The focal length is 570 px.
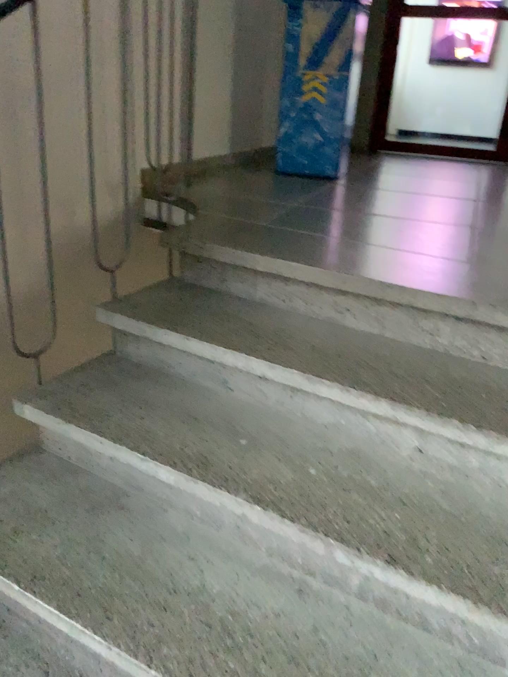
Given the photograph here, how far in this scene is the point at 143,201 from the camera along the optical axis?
8.40 ft

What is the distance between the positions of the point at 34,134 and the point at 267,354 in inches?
44.8

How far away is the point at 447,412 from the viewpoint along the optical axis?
1.23 meters

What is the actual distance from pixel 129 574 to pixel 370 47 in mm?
4547

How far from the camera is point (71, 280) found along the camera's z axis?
7.34 ft

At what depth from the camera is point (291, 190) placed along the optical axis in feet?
8.85

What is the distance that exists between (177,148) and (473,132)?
2.92 meters

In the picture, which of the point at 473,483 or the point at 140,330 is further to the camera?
the point at 140,330

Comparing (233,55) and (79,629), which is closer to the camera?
(79,629)

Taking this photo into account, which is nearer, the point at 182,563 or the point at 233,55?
the point at 182,563

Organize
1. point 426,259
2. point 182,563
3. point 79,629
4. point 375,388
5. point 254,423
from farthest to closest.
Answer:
point 426,259
point 254,423
point 375,388
point 182,563
point 79,629

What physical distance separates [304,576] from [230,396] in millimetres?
507

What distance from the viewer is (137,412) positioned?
1457 millimetres

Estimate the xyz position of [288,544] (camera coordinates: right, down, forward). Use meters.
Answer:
(0.07, 0.45, 1.20)

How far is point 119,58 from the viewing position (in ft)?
7.37

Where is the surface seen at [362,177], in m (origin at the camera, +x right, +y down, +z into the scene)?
(0.66, -0.93, 3.40)

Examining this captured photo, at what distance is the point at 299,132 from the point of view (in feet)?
10.0

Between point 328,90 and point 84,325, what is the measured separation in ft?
5.75

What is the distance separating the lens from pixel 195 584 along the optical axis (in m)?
1.17

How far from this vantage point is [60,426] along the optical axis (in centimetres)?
141

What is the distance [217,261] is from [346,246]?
421mm

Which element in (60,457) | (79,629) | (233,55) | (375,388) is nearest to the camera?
(79,629)

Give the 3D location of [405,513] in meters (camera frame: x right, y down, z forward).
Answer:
(0.31, 0.37, 1.16)
